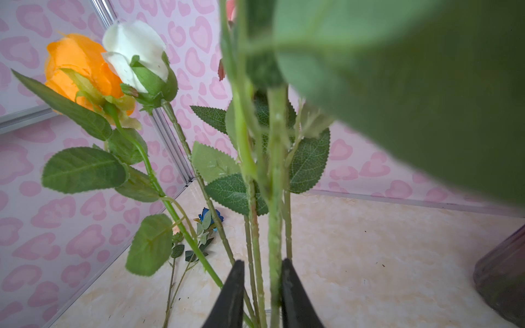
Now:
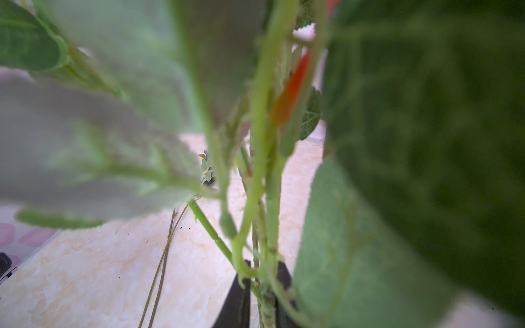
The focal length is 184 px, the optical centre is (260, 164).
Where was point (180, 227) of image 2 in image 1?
[179, 298]
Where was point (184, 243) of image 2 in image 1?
[183, 315]
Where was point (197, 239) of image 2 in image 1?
[196, 308]
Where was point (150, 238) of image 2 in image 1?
[147, 316]
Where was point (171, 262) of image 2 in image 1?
out of view
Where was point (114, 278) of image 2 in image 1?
out of view
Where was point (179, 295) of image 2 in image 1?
out of view
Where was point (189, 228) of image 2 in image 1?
[188, 297]
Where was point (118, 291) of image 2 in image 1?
out of view
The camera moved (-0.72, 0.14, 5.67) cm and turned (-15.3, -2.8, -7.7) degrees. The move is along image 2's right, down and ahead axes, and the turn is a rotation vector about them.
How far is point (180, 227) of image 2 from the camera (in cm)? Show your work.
In image 1: (179, 298)
Lens distortion: small, but non-square pixels can throw off triangulation
Depth ≈ 41.4 cm
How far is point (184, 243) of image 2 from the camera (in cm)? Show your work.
In image 1: (183, 315)
Lens distortion: small, but non-square pixels can throw off triangulation
Depth ≈ 38.9 cm
